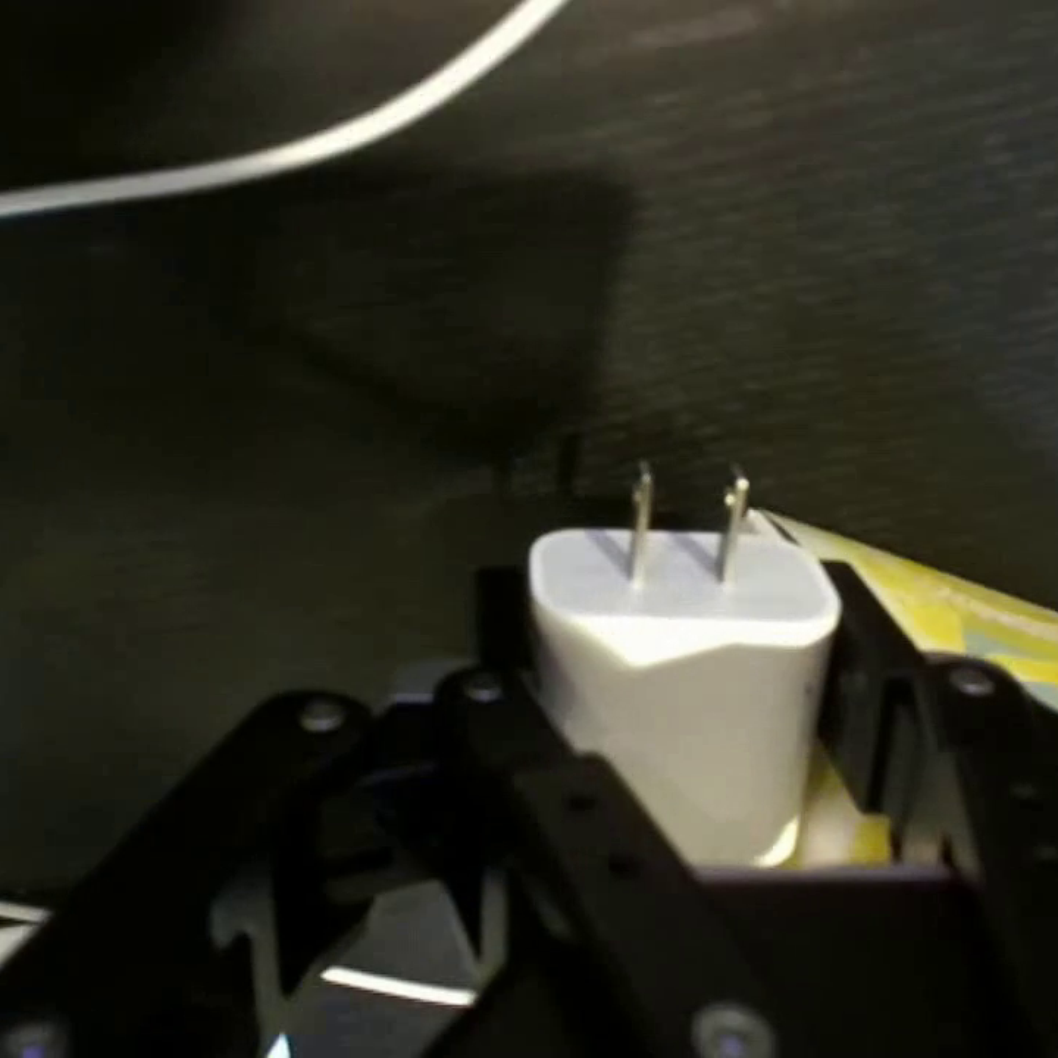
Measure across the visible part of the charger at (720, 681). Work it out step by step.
Real size ≈ 4.9 cm
Edge pixels: (587, 529), (804, 778)
Size in pixels = √((804 − 587)² + (778 − 529)²) = 330 px
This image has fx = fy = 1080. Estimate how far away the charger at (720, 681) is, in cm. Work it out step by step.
Distance = focal length × real size / size in pixels = 1080 × 4.9 / 330 = 16.0 cm
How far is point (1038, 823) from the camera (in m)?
0.094
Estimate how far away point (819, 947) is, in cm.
8.8
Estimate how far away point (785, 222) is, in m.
0.188
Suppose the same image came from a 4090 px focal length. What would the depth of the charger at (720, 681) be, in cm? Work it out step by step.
Distance = focal length × real size / size in pixels = 4090 × 4.9 / 330 = 60.7 cm
